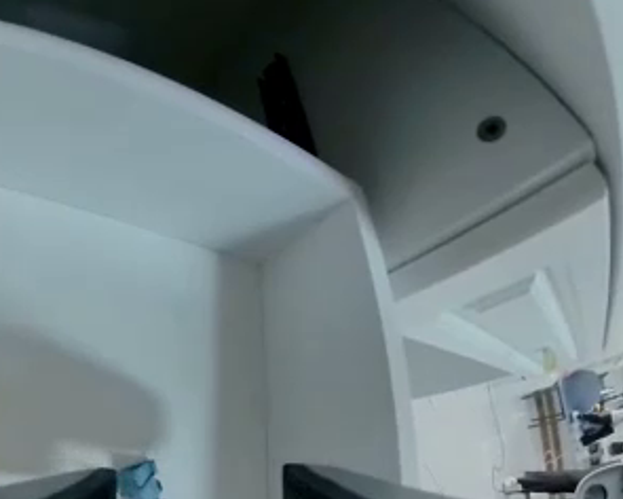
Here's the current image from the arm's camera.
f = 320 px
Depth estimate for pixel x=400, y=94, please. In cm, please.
~21.2 cm
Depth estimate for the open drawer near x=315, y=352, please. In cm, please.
~15.5 cm
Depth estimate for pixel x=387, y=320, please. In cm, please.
~14.1 cm
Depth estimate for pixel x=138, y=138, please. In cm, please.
~11.9 cm
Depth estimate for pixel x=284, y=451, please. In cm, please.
~14.3 cm
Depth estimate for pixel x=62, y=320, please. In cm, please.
~10.7 cm
